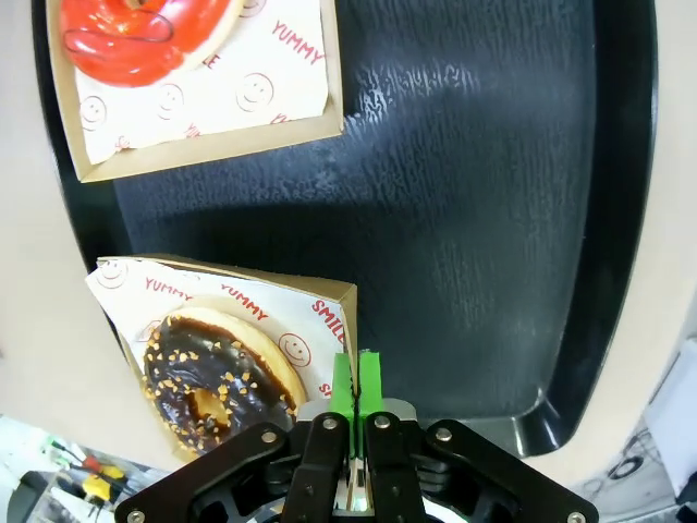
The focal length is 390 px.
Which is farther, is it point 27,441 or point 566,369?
point 27,441

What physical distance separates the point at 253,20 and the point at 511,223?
0.150m

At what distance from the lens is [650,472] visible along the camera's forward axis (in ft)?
5.312

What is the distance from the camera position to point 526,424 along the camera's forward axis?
0.238 m

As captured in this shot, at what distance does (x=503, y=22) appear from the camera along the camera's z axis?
0.136 meters

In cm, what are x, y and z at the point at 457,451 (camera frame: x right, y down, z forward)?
(2.8, 4.7, 9.3)

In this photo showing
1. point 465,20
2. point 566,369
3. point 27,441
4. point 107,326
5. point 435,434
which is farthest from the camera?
point 27,441

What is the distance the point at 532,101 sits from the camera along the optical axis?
15.0 centimetres

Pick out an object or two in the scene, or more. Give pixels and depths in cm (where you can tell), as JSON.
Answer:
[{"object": "dark chocolate donut", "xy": [206, 376]}, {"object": "boxed red donut", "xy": [142, 39], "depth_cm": 12.0}, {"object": "cardboard box", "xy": [327, 305], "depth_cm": 14.8}]

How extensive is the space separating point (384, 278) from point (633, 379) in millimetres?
201

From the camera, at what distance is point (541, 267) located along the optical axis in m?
0.189

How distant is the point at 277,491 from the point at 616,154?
0.618ft

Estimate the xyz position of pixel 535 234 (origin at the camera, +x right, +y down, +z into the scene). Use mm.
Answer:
(92, -17, 181)

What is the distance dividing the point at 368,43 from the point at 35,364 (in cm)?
41.8

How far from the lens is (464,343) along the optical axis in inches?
8.58

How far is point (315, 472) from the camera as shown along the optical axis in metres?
0.086

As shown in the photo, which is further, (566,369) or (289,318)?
(566,369)

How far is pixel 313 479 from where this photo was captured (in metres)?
0.083
